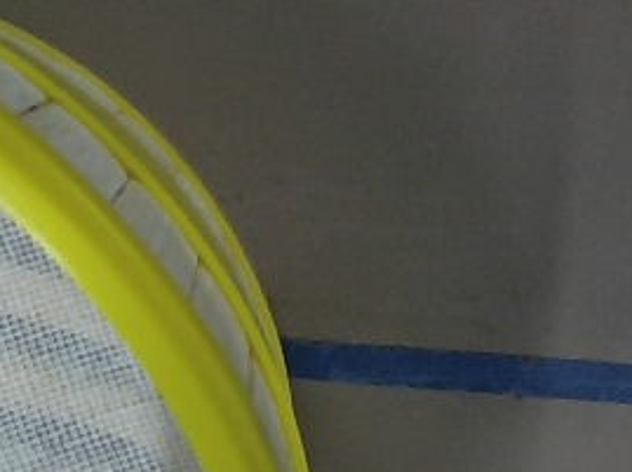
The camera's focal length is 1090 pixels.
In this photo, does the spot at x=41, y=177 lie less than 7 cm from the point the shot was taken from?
no
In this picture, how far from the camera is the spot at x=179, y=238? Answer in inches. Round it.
about 7 in
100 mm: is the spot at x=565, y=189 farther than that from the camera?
yes
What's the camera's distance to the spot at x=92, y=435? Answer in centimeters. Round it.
about 17 cm
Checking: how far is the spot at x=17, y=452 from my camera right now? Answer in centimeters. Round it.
about 17 cm
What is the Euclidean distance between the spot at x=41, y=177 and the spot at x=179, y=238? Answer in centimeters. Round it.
about 4 cm
